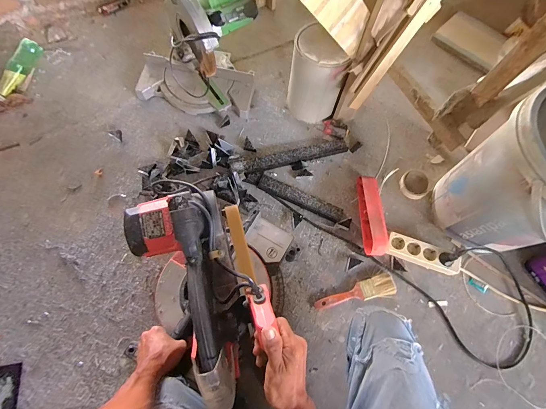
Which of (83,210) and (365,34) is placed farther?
(83,210)

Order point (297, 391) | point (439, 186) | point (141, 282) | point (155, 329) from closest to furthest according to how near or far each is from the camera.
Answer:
point (297, 391), point (155, 329), point (141, 282), point (439, 186)

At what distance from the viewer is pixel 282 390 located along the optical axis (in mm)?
391

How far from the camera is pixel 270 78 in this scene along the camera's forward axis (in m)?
1.036

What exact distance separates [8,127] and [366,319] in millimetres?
1119

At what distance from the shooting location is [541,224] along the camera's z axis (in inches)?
22.68

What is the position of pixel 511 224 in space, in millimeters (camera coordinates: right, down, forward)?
(537, 44, 657)

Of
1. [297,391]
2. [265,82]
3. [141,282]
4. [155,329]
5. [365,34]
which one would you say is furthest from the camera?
[265,82]

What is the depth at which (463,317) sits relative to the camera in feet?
2.500

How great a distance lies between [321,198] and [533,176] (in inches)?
18.53

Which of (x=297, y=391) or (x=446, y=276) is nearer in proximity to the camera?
(x=297, y=391)

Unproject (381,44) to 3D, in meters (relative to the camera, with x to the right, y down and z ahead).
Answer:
(0.246, -0.363, 0.662)

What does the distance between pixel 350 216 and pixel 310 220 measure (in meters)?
0.116

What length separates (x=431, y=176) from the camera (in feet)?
2.990

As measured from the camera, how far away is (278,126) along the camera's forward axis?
95.4cm

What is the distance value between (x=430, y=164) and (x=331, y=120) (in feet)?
1.131

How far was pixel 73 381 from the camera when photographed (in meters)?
0.664

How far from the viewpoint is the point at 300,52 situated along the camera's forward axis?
758 millimetres

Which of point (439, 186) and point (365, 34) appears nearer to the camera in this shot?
point (365, 34)

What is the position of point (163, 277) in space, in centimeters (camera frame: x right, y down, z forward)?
(-26.0, 17.3, 69.0)

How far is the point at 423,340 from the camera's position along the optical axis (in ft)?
2.409

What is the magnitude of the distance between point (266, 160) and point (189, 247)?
46.9cm

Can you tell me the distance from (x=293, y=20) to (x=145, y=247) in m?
1.000
